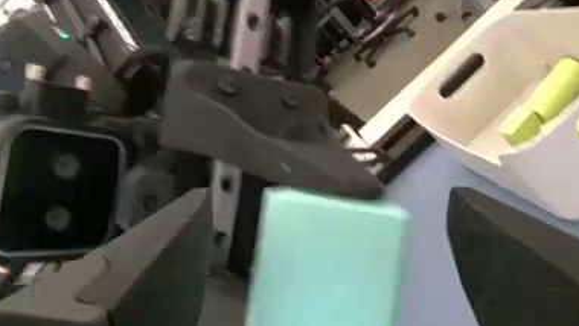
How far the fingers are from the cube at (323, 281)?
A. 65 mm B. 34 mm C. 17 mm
C
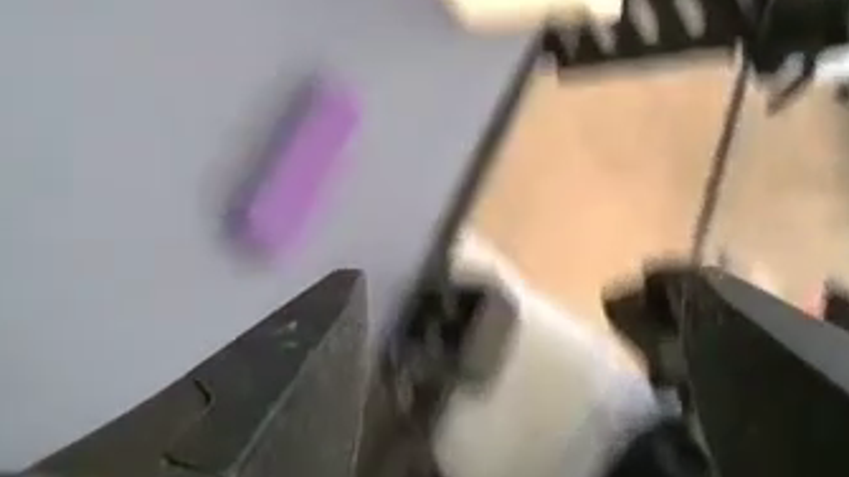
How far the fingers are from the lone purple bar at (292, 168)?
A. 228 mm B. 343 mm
A
